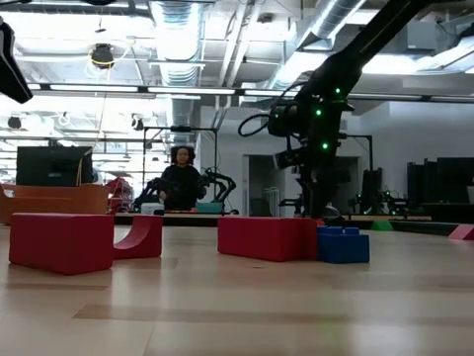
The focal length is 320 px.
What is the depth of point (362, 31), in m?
0.545
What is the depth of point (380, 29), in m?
0.526
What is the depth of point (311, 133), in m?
0.586
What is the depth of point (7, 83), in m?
0.357
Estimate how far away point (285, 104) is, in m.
0.647
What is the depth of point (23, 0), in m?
0.374
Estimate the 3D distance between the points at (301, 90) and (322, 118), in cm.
6.4
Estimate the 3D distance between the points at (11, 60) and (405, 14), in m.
0.582
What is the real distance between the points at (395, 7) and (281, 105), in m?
0.234
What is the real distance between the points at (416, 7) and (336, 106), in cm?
18.5
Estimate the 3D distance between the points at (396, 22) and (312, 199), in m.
0.313
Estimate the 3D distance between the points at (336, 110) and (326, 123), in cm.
2.8
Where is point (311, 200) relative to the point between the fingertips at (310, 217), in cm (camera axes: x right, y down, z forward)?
-1.3, -3.5, -3.9
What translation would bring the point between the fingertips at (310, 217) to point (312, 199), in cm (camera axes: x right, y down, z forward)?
-1.2, -3.7, -4.1
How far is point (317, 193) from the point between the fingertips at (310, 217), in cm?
6.2
